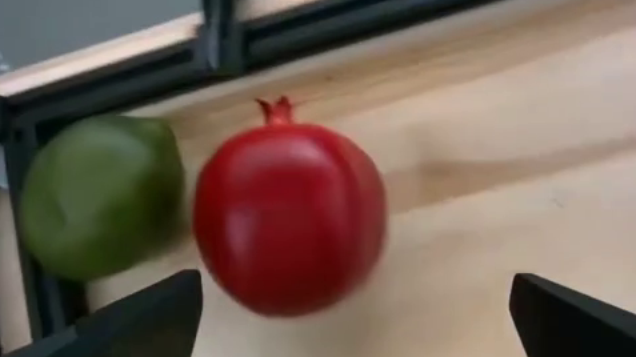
If you cut the photo vertically between the green fruit at (x=104, y=193) and the red pomegranate-like fruit at (x=288, y=220), would the red pomegranate-like fruit at (x=288, y=220) be on the right-hand piece? yes
If the green fruit at (x=104, y=193) were in the middle of the frame, which direction, left or right, would the camera turn to put the red pomegranate-like fruit at (x=288, y=220) there instead? right
